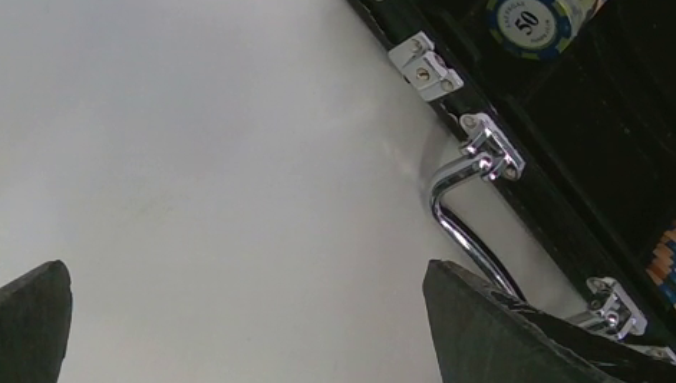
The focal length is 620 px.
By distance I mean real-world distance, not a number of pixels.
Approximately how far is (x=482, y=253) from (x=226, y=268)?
0.393 feet

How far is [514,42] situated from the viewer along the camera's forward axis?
11.55 inches

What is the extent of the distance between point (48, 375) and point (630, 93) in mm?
304

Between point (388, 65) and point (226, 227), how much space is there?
107mm

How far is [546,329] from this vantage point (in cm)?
10.3

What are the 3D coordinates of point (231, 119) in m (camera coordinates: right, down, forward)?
(-0.044, -0.029, 0.249)

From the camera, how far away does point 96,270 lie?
21.8 centimetres

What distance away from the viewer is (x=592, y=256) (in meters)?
0.28

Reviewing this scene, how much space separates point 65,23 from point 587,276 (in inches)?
9.73

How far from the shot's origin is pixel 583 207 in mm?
274

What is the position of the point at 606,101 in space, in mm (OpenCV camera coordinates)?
(131, -45, 326)

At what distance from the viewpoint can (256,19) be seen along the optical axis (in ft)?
0.85

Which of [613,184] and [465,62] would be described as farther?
[613,184]

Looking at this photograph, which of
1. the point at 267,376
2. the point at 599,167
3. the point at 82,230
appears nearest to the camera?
the point at 82,230

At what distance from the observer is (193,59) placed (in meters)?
0.24

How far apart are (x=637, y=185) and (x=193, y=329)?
23.8 cm

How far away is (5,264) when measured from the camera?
20.4 centimetres

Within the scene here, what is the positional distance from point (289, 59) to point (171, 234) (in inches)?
3.55

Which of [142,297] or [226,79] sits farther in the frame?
[226,79]

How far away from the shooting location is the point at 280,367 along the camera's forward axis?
0.816 feet

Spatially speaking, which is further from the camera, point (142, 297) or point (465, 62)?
point (465, 62)

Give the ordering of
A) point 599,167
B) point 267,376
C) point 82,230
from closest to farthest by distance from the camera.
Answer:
1. point 82,230
2. point 267,376
3. point 599,167

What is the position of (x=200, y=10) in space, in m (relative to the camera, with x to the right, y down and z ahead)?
(-0.057, -0.074, 0.247)
